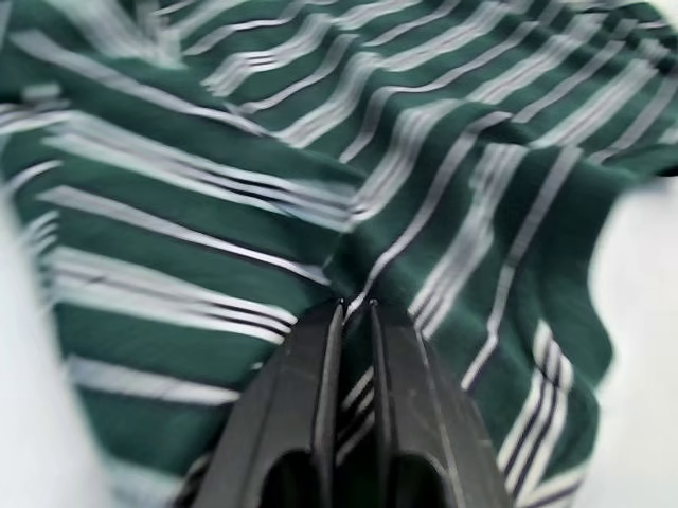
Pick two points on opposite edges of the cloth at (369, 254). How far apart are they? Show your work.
Real span ≈ 16.3 cm
Edge pixels: (31, 254), (590, 254)
Span in the image = 590 - 31 = 559 px
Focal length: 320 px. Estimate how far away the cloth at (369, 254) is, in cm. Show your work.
Distance from the camera = focal length · real span / span in the image = 320 · 16.3 / 559 = 9.3 cm
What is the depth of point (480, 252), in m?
0.10
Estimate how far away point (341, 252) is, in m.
0.10
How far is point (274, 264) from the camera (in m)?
0.09
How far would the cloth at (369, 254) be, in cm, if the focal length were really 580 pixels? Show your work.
Distance from the camera = focal length · real span / span in the image = 580 · 16.3 / 559 = 16.9 cm
